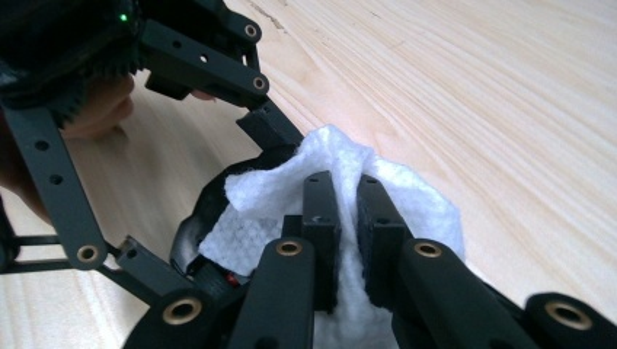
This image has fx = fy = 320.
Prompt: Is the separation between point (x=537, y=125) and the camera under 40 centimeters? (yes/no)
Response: Yes.

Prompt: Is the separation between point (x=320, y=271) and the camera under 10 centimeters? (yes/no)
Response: Yes.

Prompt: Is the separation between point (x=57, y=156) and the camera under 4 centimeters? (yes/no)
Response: No.

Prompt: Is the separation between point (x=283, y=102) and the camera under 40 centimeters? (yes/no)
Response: Yes.

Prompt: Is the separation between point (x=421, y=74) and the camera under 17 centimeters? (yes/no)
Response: No.

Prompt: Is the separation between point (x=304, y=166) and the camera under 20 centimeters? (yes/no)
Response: Yes.

